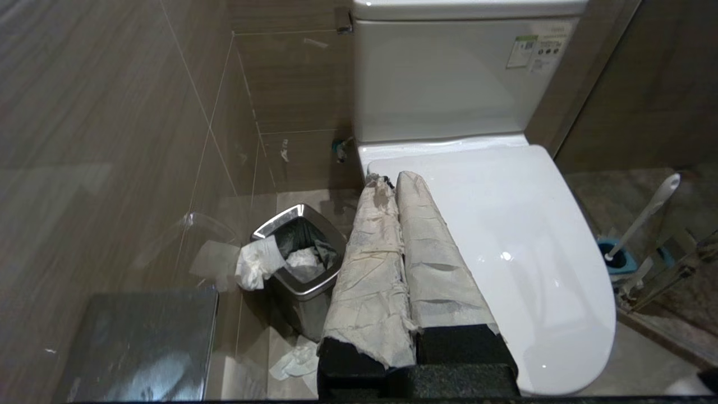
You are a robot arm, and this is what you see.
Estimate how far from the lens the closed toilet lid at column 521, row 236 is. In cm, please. 65.1 centimetres
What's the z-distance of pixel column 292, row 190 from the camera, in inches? 52.2 inches
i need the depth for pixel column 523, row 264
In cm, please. 61.7 centimetres
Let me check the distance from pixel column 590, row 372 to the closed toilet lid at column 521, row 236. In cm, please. 23.2 centimetres
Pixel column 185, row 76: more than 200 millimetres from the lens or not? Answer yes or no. yes
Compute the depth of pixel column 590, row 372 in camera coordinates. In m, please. 0.519 metres
